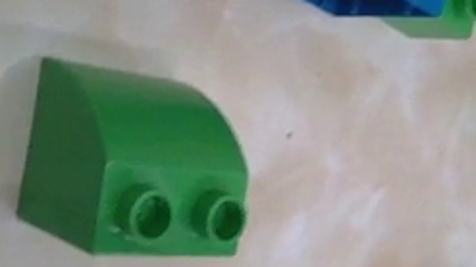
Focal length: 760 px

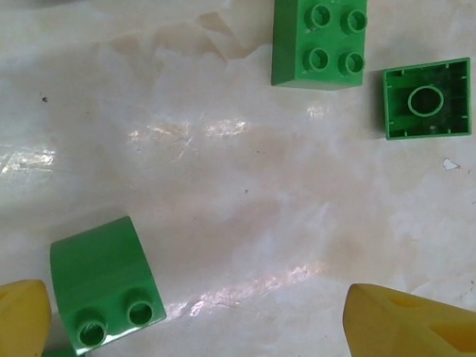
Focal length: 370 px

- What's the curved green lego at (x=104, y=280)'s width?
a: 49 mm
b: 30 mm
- b: 30 mm
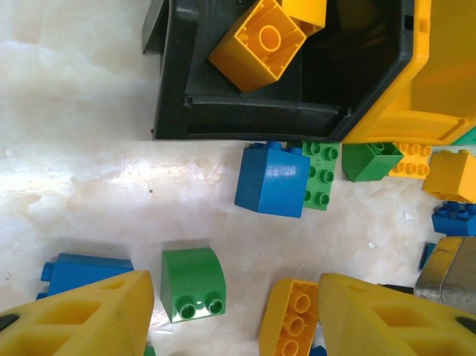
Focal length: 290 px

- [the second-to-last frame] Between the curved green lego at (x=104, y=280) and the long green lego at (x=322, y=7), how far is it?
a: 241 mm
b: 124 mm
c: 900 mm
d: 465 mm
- b: 124 mm
